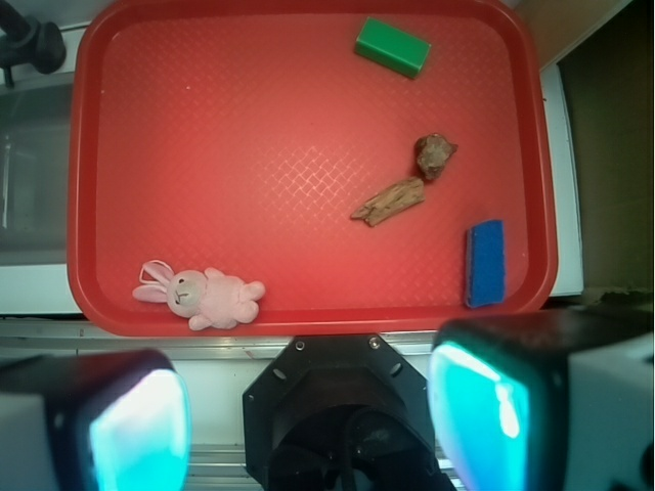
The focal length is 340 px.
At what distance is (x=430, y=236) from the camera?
286 mm

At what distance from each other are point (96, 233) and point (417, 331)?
0.286 metres

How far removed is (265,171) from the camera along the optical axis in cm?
29.0

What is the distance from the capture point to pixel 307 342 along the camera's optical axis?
0.860ft

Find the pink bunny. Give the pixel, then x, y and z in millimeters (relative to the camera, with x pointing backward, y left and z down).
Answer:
(200, 295), at (-252, 83, 34)

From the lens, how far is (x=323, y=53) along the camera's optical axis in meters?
0.295

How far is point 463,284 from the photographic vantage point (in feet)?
0.930

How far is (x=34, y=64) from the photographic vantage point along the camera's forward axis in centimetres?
29.2

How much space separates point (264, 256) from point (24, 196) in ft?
0.795

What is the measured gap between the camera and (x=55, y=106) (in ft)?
0.994

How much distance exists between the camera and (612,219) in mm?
264

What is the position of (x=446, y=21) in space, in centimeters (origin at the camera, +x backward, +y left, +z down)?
(-29.5, -12.5, -21.0)

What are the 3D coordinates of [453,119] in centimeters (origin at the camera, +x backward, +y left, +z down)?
(-29.2, -12.6, -11.6)

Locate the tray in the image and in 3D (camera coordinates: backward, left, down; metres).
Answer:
(307, 143), at (-0.291, 0.003, -0.092)

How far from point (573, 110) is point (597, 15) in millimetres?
94

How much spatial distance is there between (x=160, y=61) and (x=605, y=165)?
0.403 metres
